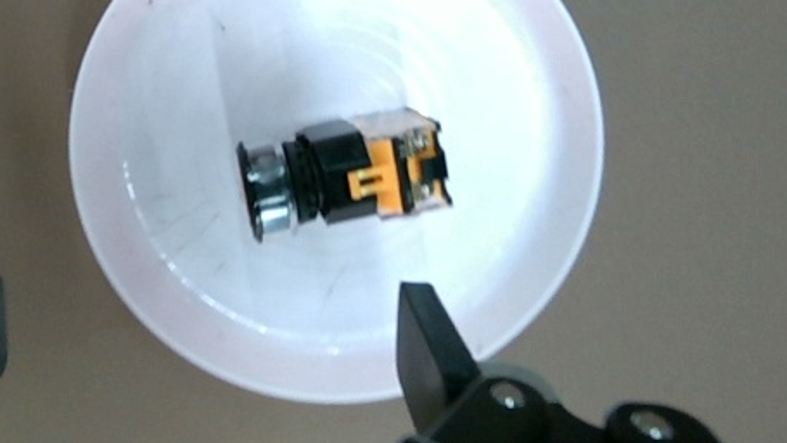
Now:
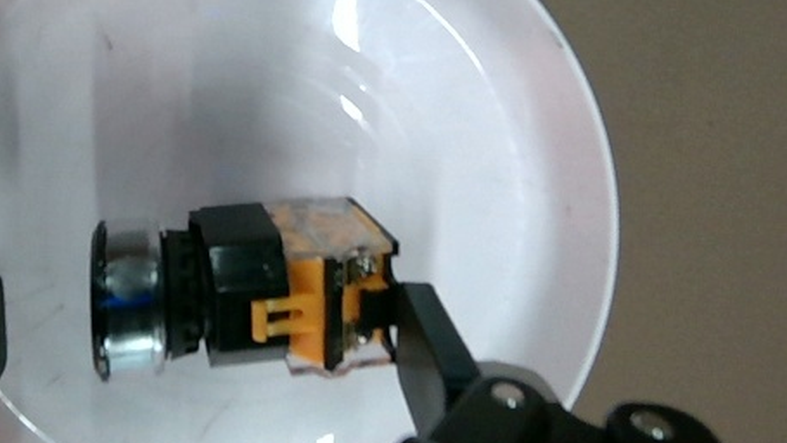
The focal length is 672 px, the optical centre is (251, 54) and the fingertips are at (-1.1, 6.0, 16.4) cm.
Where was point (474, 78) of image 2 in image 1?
[482, 8]
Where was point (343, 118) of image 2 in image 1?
[393, 53]
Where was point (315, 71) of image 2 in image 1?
[368, 23]
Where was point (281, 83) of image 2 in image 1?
[345, 35]
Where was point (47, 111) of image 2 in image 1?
[188, 80]
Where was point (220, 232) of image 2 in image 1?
[319, 136]
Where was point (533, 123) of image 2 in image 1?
[529, 34]
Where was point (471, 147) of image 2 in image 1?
[488, 58]
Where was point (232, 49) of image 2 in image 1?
[307, 16]
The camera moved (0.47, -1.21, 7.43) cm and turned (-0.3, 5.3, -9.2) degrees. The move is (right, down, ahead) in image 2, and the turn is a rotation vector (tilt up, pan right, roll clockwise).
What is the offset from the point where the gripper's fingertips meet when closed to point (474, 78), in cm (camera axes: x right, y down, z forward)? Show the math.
Same point in image 1: (482, 8)
Lens distortion: small
Without the rotation = (482, 8) rotated by (0.3, -5.3, 9.2) degrees = (419, 37)
Disparity in x = 419 - 474 = -55 px
Pixels from centre = 419 - 251 = 168 px
Depth = (focal length · move right - pixels from centre · move ahead) / disparity = (672 · 0.47 - 168 · 7.43) / (-55) = (315.84 - 1248.24) / (-55) = -932.4 / (-55) = 17.0 cm
Right of the camera = (x - centre x) · depth / focal length = (474 - 251) · 17.0 / 672 = 5.6 cm
Down from the camera = (y - centre y) · depth / focal length = (78 - 54) · 17.0 / 672 = 0.6 cm
From the fingertips = (right, down, depth) - fingertips = (5.6, 0.6, 17.0) - (-1.1, 6.0, 16.4) = (6.7, -5.4, 0.6) cm
If I closed now, would that point be between the fingertips? no
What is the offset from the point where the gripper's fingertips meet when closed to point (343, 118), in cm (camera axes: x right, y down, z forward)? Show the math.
Same point in image 1: (393, 53)
Lens distortion: small
Without the rotation = (393, 53) rotated by (0.3, -5.3, 9.2) degrees = (328, 67)
Disparity in y = 67 - 118 = -51 px
Pixels from centre = 67 - 54 = 13 px
Depth = (focal length · move down - pixels from centre · move ahead) / disparity = (672 · (-1.21) - 13 · 7.43) / (-51) = (-813.12 - 96.59) / (-51) = -909.71 / (-51) = 17.8 cm
Right of the camera = (x - centre x) · depth / focal length = (343 - 251) · 17.8 / 672 = 2.4 cm
Down from the camera = (y - centre y) · depth / focal length = (118 - 54) · 17.8 / 672 = 1.7 cm
From the fingertips = (right, down, depth) - fingertips = (2.4, 1.7, 17.8) - (-1.1, 6.0, 16.4) = (3.5, -4.3, 1.4) cm
If I closed now, would that point be between the fingertips? no
